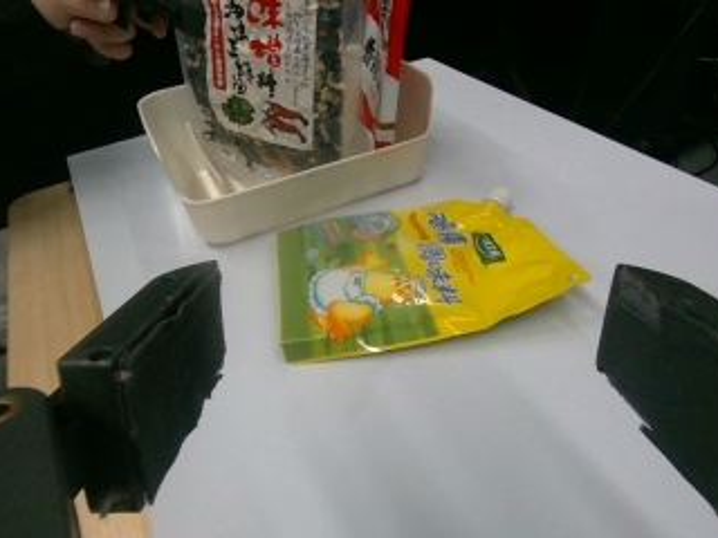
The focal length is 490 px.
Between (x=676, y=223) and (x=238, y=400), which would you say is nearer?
(x=238, y=400)

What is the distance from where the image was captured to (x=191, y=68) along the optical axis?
0.412 meters

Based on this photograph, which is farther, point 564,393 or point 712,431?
point 564,393

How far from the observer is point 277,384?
30.0 cm

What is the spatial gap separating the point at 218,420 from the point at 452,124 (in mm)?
407

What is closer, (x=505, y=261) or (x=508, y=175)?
(x=505, y=261)

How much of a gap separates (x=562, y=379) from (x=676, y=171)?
0.905 ft

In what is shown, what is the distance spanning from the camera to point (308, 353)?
30.9 cm

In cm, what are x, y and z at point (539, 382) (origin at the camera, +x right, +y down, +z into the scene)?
(10.7, 6.7, 28.8)

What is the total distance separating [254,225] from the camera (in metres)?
0.393

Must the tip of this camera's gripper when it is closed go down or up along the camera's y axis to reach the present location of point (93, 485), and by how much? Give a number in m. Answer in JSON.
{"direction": "down", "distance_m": 0.022}

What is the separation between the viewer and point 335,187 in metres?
0.408

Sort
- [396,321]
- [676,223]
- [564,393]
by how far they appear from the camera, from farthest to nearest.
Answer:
[676,223], [396,321], [564,393]

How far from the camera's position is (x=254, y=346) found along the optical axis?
0.325m

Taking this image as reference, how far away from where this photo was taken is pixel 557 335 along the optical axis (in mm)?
312

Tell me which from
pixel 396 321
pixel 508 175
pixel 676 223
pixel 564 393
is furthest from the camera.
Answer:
pixel 508 175

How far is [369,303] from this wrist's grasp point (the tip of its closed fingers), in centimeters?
20.8

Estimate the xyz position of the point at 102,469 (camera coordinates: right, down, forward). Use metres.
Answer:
(-0.035, 0.028, 0.066)

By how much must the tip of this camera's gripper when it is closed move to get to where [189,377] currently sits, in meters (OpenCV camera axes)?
(-0.038, 0.010, -0.032)

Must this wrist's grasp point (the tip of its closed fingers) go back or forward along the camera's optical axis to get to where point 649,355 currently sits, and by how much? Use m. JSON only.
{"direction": "back", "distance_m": 0.034}

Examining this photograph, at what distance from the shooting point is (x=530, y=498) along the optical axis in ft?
0.782

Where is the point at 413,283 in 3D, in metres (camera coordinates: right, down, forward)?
(0.037, 0.010, 0.330)

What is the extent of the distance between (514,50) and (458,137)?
125.1 centimetres

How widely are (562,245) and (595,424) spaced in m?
0.156

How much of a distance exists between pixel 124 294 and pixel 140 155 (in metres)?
0.233

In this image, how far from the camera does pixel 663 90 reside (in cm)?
137.4

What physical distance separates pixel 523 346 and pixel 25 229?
0.481 m
